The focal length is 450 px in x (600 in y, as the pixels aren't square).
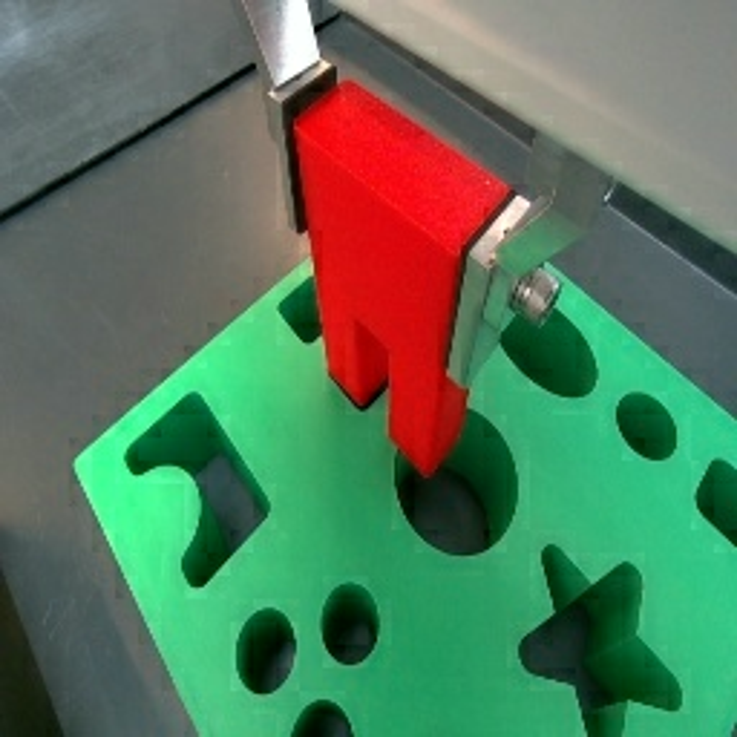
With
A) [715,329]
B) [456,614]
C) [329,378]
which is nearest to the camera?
[456,614]

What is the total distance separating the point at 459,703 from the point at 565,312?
6.00 inches

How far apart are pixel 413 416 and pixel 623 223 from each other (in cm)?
26.1

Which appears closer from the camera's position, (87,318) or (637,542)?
(637,542)

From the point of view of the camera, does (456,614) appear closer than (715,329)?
Yes

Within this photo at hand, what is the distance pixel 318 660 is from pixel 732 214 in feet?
0.506

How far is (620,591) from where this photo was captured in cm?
18.7

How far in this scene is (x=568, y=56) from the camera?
0.067 m

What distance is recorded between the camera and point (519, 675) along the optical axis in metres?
0.160

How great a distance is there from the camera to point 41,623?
8.43 inches

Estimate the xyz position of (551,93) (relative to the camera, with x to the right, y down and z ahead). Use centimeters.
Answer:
(3.1, -3.3, 7.1)

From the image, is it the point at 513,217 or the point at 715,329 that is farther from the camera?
the point at 715,329

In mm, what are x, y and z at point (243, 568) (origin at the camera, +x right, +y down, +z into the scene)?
(-46, 59, 177)

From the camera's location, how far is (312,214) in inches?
5.82

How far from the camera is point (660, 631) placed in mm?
166

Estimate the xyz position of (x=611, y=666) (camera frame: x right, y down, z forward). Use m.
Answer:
(0.106, 0.094, 0.188)

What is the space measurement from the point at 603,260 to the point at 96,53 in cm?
40.8

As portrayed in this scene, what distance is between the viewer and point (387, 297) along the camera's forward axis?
0.459 ft

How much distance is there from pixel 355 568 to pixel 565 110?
0.143 metres

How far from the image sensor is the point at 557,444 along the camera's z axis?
0.200 meters

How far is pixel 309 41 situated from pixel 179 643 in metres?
0.162

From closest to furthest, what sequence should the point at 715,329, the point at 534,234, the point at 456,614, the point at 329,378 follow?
the point at 534,234 < the point at 456,614 < the point at 329,378 < the point at 715,329

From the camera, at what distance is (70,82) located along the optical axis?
34.9 centimetres
